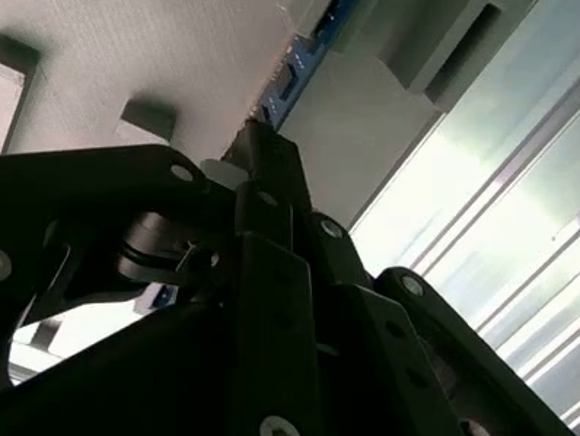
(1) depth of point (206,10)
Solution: approx. 16.7 cm
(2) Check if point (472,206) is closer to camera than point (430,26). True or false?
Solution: false
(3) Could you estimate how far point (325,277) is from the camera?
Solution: approx. 11.5 cm
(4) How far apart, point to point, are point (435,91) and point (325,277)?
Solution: approx. 7.8 cm
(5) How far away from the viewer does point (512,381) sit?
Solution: approx. 11.3 cm
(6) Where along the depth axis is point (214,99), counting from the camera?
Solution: approx. 18.3 cm
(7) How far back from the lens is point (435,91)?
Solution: approx. 16.8 cm
